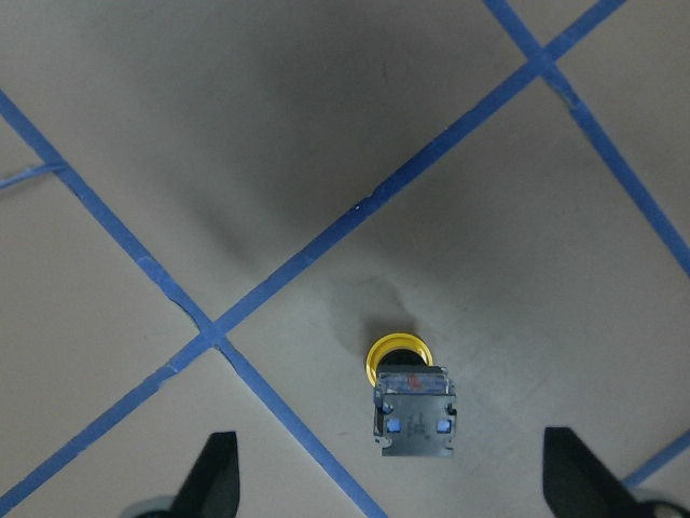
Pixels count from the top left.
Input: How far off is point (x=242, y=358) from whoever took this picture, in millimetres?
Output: 294 millimetres
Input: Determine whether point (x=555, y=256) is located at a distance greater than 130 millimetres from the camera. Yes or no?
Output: yes
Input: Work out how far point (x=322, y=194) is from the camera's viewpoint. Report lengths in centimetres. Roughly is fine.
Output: 28 centimetres
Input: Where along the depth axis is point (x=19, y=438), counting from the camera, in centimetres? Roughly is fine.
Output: 30 centimetres
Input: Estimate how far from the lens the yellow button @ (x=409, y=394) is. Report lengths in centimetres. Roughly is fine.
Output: 22 centimetres
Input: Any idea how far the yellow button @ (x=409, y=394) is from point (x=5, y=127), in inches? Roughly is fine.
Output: 10 inches
